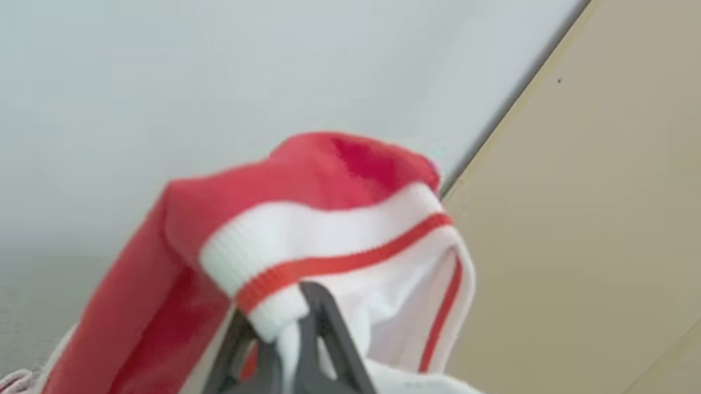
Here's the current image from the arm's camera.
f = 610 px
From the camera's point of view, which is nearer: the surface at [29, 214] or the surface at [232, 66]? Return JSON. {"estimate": "surface at [29, 214]"}
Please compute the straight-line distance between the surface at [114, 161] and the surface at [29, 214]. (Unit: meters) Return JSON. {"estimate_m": 0.108}
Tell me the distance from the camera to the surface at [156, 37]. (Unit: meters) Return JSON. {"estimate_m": 0.602}
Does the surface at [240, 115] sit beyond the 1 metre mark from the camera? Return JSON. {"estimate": false}
